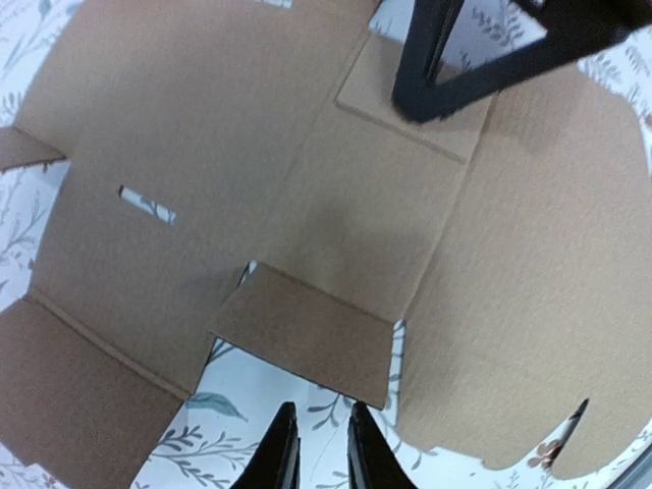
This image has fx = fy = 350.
Depth estimate for the spot at (460, 412), please. Give it in m. Digits only.
0.122
Say whether the spot at (435, 373) is located less than 0.2m from the camera that shot this. (yes/no)
Yes.
Who's closer to the camera, the spot at (368, 471) or the spot at (44, 71)?
spot at (368, 471)
Which lies at a shorter distance from the camera: the spot at (498, 78) or the spot at (124, 143)?
spot at (498, 78)
Say the depth of the spot at (313, 318). Give it in m. Digits only.
0.113
